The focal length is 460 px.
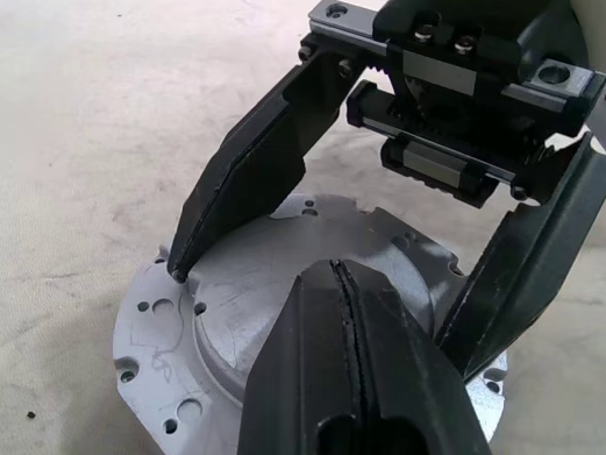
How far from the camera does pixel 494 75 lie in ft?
0.330

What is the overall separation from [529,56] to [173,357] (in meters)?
0.105

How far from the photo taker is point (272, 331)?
2.95 inches

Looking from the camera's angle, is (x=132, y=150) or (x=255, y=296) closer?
(x=255, y=296)

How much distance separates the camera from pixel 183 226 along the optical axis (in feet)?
0.392

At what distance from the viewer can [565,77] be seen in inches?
4.06

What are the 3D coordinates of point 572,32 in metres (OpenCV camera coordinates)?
(0.064, -0.047, 0.109)

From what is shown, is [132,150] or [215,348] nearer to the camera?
[215,348]

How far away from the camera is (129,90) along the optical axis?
0.256 meters

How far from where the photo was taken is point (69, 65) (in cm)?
27.0

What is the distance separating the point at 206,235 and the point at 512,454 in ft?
0.349

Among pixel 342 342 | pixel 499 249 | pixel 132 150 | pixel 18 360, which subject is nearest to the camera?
pixel 342 342

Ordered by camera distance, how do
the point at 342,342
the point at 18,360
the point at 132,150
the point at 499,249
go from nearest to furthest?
the point at 342,342, the point at 499,249, the point at 18,360, the point at 132,150

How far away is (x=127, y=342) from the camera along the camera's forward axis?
0.353 ft

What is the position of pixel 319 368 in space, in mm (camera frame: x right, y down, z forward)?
(2, 19, 61)

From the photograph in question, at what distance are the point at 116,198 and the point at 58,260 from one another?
1.50 inches

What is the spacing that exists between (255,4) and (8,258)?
0.954 ft

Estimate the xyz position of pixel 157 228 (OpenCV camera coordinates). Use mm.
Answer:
(-58, 1, 181)

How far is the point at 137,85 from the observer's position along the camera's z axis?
0.853 ft

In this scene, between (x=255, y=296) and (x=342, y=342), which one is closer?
(x=342, y=342)

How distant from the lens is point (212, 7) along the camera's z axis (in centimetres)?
35.5

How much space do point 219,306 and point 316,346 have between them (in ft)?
0.173

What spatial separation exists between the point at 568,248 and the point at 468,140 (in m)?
0.044
